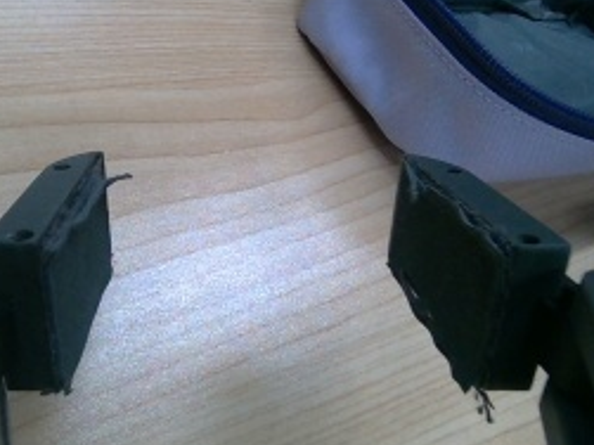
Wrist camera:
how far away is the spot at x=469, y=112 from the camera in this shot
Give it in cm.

15.8 centimeters

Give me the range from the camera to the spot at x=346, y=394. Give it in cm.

13.0 centimeters

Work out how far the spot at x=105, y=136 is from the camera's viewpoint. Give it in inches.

5.3 inches

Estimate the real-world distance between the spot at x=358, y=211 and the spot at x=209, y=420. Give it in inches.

3.2 inches

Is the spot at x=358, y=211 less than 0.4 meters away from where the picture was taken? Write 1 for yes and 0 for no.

1

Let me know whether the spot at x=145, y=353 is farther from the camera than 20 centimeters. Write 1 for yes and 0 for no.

0

